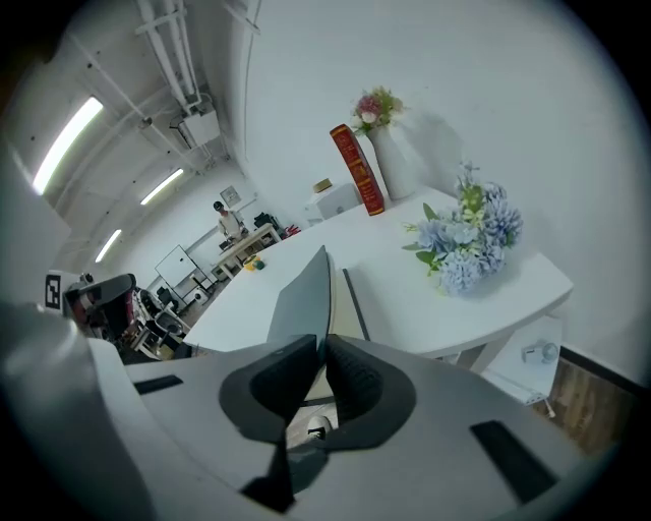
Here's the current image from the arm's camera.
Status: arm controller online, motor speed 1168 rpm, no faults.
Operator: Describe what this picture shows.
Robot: A wide-angle view past dark gripper fingers shows a white table with a grey panel-like object, blue flowers, a tall red item and a white vase of flowers, while a person stands at another table in the background of a white room.
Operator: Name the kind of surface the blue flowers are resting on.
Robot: A white tabletop
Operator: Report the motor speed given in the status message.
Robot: The motor speed is 1168 rpm.
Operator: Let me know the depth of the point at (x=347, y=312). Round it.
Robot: 0.2 m, roughly.
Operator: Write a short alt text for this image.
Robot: A gripper reaches over a white table with blue flowers and a red box-like object in a bright workshop-like room.
